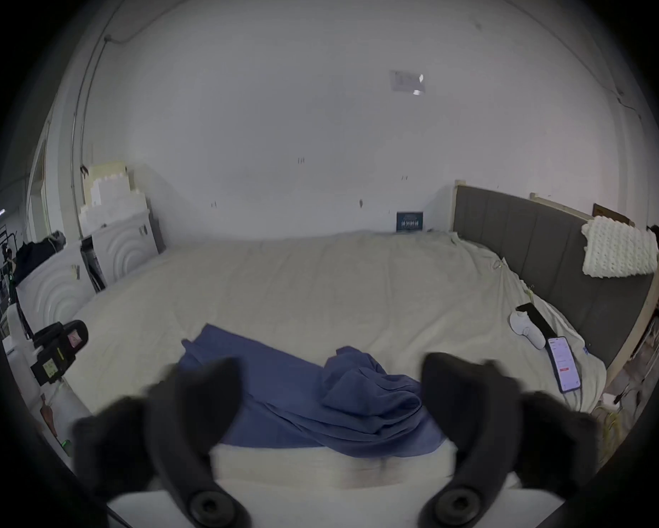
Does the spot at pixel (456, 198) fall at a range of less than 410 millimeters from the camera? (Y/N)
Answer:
N
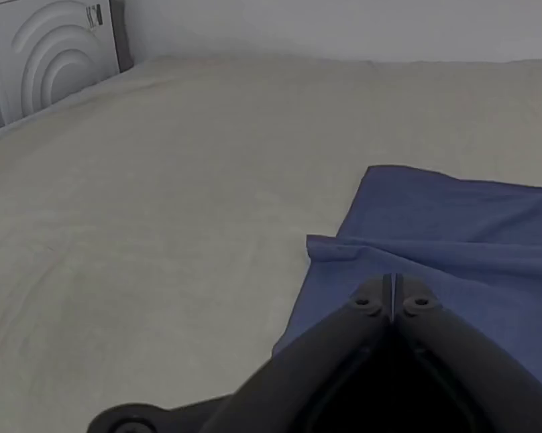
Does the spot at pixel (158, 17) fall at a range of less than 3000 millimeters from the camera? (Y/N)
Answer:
Y
